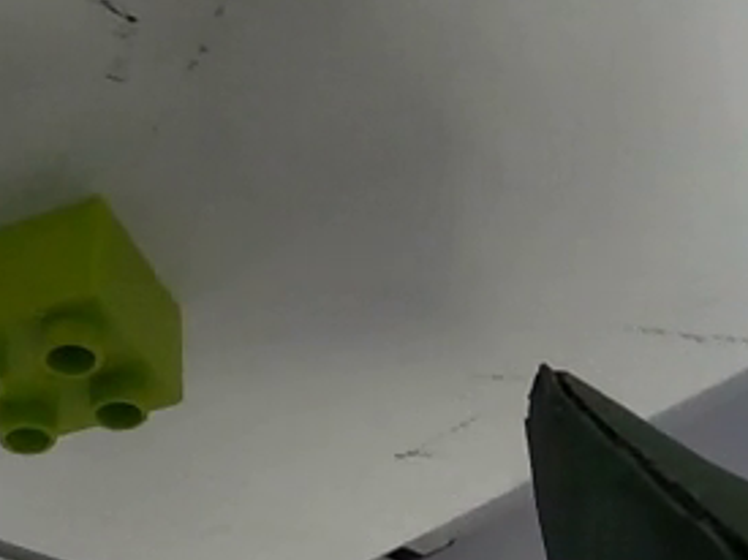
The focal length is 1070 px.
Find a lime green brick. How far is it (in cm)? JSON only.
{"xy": [58, 324], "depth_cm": 15.4}
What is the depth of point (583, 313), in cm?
19.9
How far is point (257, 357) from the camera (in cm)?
20.0
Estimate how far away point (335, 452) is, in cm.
23.0
